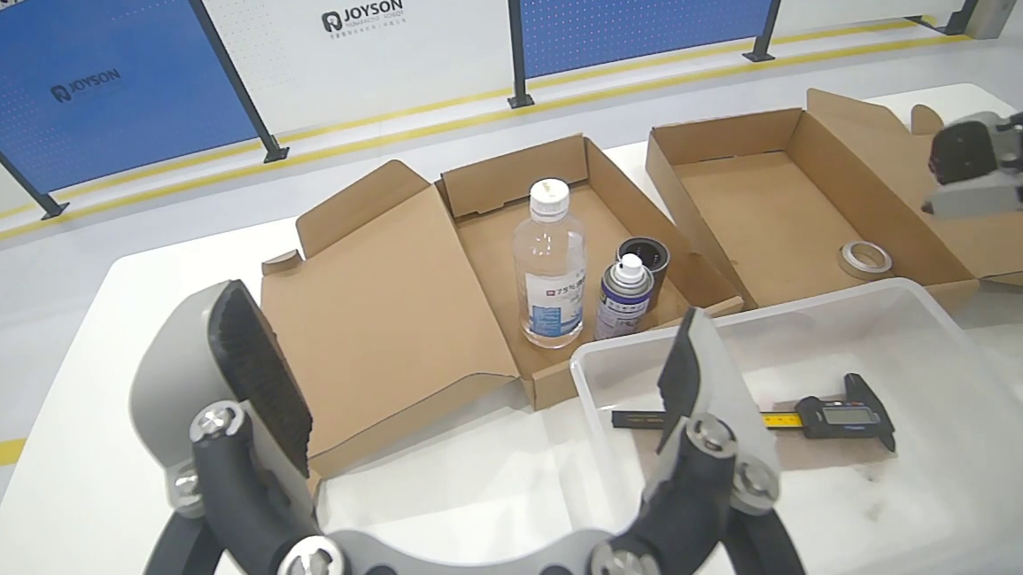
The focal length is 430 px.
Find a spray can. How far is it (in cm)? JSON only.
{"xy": [628, 283], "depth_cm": 36.3}
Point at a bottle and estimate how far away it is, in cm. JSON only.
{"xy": [549, 247], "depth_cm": 35.2}
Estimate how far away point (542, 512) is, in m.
0.35
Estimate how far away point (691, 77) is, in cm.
233.5
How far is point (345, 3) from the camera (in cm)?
202.1
